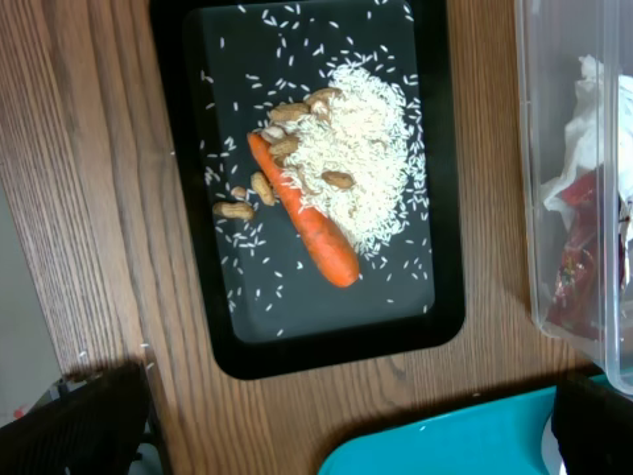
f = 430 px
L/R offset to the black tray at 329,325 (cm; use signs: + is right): -1.9
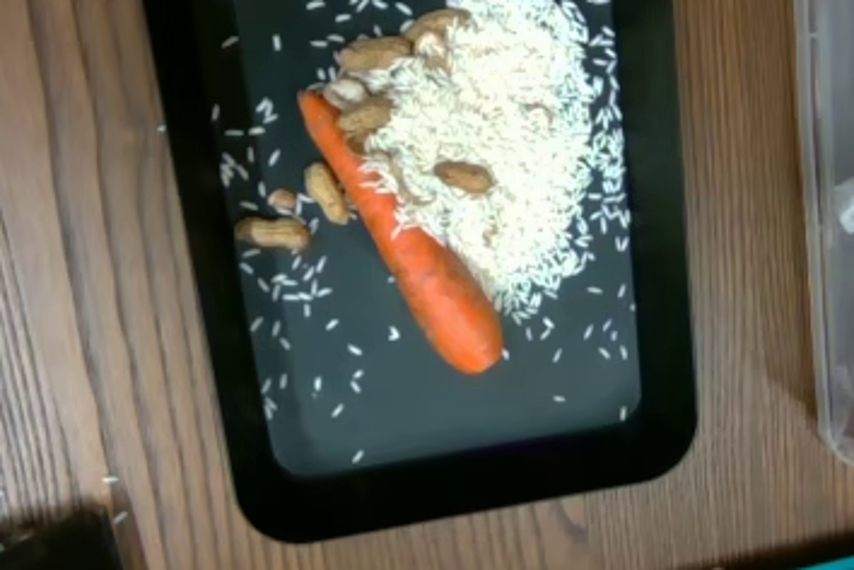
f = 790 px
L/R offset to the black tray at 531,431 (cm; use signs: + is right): 1.8
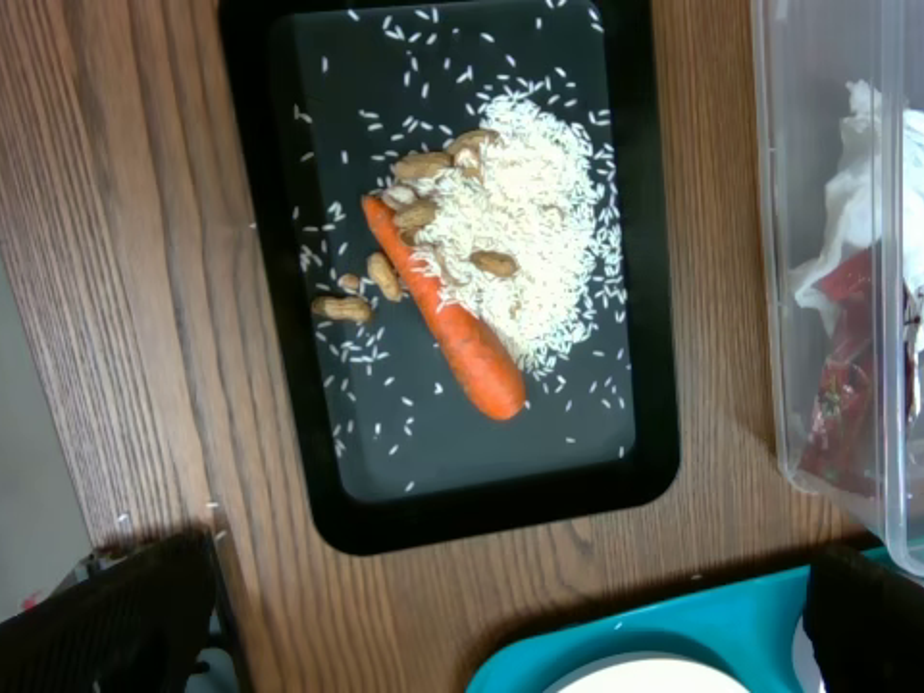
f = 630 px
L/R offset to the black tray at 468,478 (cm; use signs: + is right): -2.4
